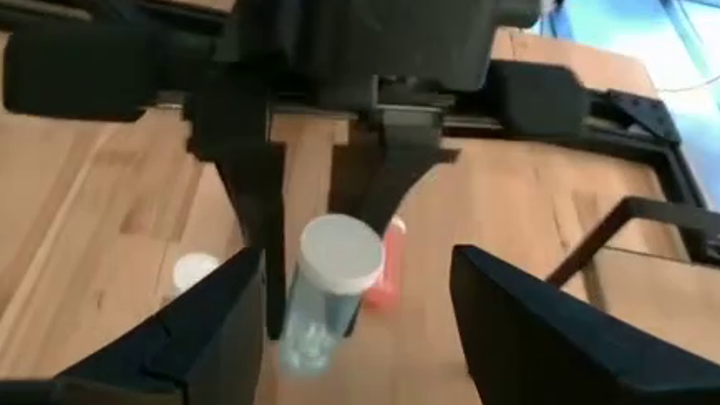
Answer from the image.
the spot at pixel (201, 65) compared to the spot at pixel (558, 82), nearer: the spot at pixel (201, 65)
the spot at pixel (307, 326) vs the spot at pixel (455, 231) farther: the spot at pixel (455, 231)
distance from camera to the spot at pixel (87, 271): 33.7 centimetres
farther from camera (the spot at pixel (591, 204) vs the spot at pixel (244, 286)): the spot at pixel (591, 204)
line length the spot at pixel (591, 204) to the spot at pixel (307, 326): 38.1 centimetres
